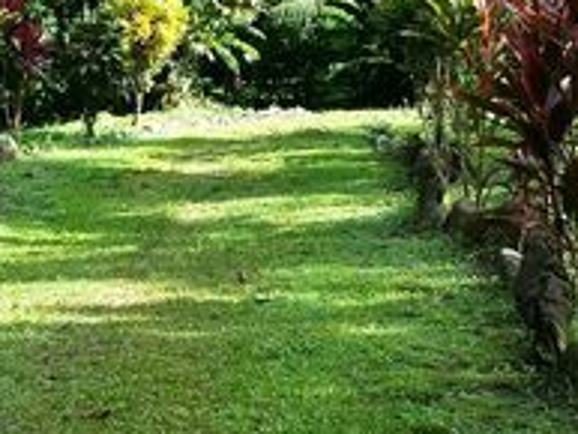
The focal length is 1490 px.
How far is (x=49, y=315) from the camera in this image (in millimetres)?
5622

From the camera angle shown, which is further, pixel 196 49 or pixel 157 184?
pixel 196 49

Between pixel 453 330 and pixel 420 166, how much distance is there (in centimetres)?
368

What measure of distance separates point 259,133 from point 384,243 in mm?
6039

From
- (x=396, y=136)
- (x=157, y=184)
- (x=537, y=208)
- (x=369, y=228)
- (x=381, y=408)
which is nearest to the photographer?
(x=381, y=408)

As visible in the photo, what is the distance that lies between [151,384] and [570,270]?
150cm

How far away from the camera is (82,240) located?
7391 mm

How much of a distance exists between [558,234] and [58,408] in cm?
176

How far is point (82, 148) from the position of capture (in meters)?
11.6

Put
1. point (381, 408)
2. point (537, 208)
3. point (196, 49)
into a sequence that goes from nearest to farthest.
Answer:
point (381, 408)
point (537, 208)
point (196, 49)

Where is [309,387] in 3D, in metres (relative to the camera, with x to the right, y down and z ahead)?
(0.06, 0.51, 4.53)

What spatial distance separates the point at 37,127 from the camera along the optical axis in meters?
14.3

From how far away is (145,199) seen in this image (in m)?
8.86

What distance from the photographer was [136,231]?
7.65m

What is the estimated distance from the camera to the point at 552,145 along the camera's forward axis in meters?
4.80

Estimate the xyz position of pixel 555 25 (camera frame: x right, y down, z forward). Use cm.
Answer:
(84, -61, 494)

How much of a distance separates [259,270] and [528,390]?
6.88ft

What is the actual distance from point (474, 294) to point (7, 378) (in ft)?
6.49

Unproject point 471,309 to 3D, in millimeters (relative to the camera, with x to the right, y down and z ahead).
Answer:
(653, 336, 5592)

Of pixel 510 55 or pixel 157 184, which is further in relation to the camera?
pixel 157 184

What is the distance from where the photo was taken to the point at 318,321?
215 inches

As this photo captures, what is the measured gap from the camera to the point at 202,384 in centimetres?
459

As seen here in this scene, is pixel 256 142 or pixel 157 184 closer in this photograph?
pixel 157 184
